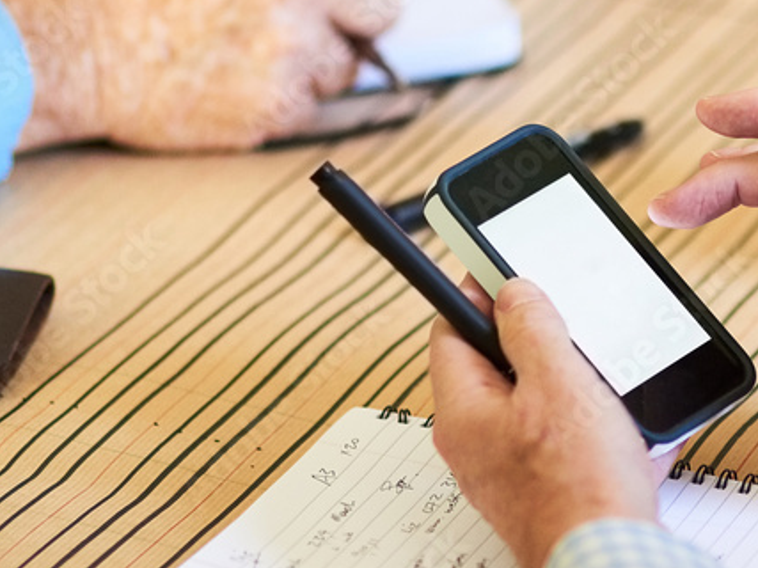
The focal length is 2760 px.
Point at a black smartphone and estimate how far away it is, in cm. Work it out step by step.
Pixel: (593, 279)
Opposite edges: (465, 158), (728, 407)
Size in the image = √((728 - 465)² + (407 - 158)²) = 362 px
Real size ≈ 9.5 cm
Distance = focal length · real size / size in the image = 2760 · 9.5 / 362 = 72.4 cm
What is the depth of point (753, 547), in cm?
69.8
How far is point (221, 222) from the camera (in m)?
0.836
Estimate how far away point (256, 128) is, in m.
0.865
